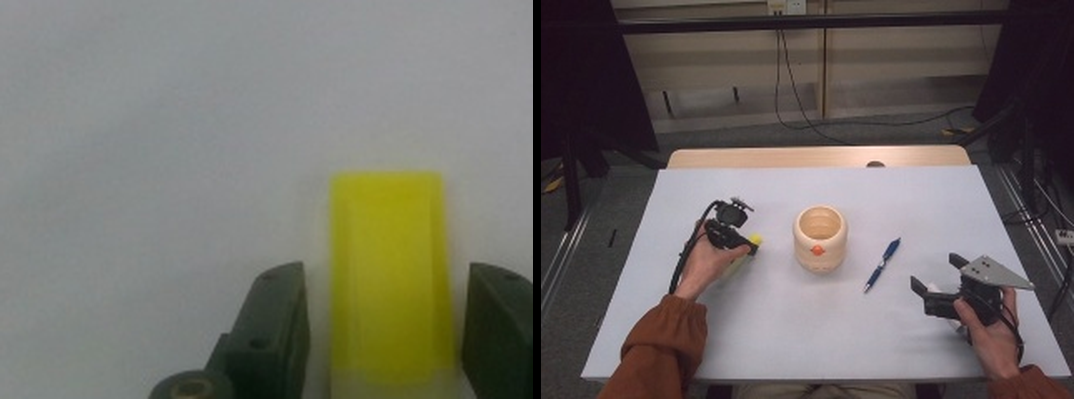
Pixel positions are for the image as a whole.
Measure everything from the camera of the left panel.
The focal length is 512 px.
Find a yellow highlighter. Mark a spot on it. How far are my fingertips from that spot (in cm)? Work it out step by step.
Where the fingertips would meet: at (381, 308), depth ≈ 11.4 cm
Yellow highlighter: at (391, 275), depth ≈ 10.0 cm
Ahead = object depth - fingertip depth = 10.0 - 11.4 = -1.4 cm
Right of the fingertips ≈ 0.1 cm
Down from the fingertips ≈ -0.7 cm
Straight-line distance = √(ahead² + right² + down²) = √((-1.4)² + 0.1² + (-0.7)²) = 1.6 cm
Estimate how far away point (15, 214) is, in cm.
11.2
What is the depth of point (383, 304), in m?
0.100
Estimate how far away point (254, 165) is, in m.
0.115
